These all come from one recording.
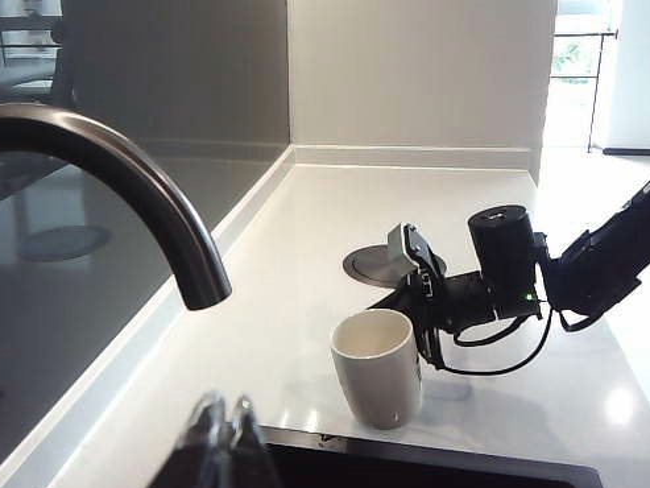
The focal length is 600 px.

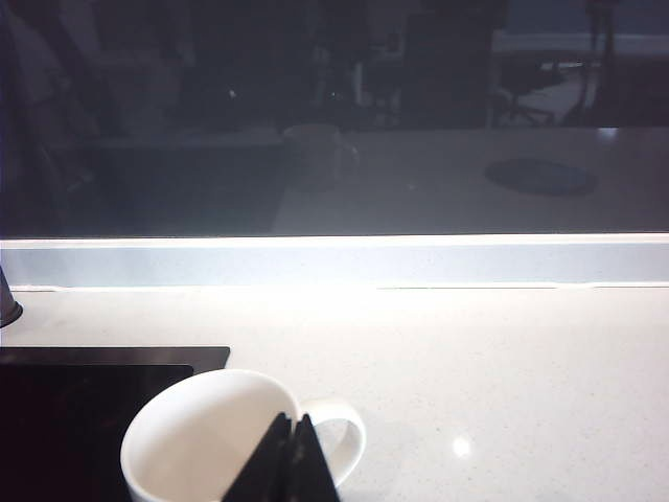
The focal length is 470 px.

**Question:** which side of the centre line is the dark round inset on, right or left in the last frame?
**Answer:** Right

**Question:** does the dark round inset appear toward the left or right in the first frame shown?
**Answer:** Left

